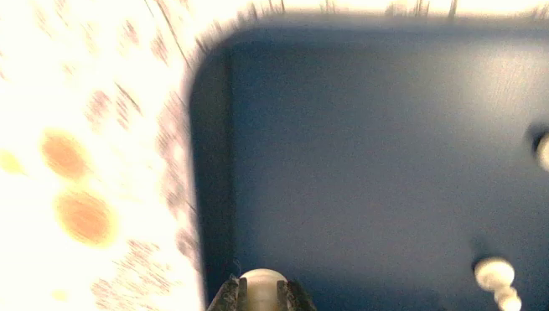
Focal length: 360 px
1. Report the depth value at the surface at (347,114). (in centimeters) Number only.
15.4
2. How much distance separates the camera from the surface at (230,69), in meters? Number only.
0.153
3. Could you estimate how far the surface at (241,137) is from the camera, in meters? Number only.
0.166
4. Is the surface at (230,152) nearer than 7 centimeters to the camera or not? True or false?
False.
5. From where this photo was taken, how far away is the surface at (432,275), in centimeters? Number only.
18.4
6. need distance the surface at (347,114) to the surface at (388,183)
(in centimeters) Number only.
3.8
